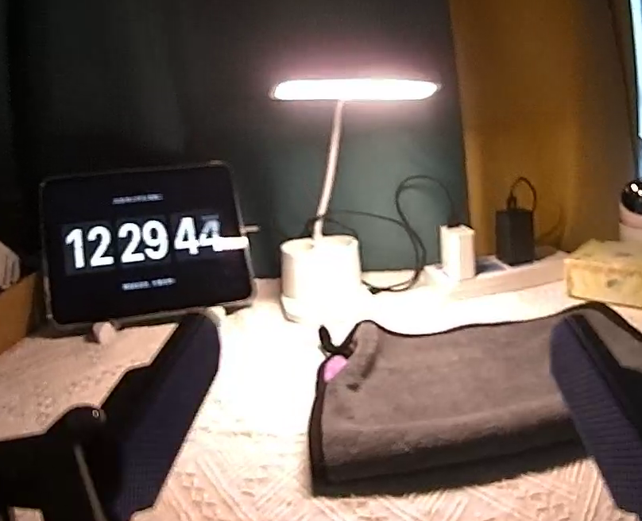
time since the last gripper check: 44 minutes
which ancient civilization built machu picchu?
the inca
Does point (268,515) appear deeper in the image than point (637,174)?
no
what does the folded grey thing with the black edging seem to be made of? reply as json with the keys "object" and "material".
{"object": "folded grey cloth", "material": "soft fabric"}
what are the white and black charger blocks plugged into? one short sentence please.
they're plugged into a white power strip.
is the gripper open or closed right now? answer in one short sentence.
the gripper is open.
Work out how far the lit desk lamp at (320,272) is from the camera's viewpoint.
22.2 inches
the depth at the tablet clock at (145,248)?
21.4 inches
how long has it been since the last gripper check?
44 minutes
For the power strip at (495,275) and the grey towel at (463,394), which is farther from the camera?
the power strip
